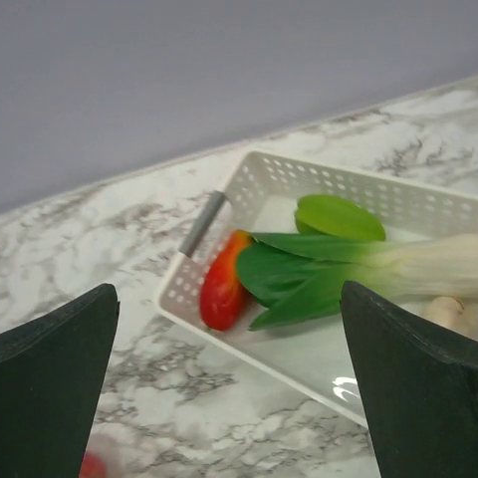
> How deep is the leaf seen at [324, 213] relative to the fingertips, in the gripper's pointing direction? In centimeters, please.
approx. 20.3 cm
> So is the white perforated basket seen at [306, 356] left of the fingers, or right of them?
right
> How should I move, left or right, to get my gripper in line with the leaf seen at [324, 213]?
right
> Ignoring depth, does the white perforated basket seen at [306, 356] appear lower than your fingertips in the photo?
yes
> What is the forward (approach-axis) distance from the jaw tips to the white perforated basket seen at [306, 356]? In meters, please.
approx. 0.085 m
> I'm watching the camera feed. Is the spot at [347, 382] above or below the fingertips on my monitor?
below
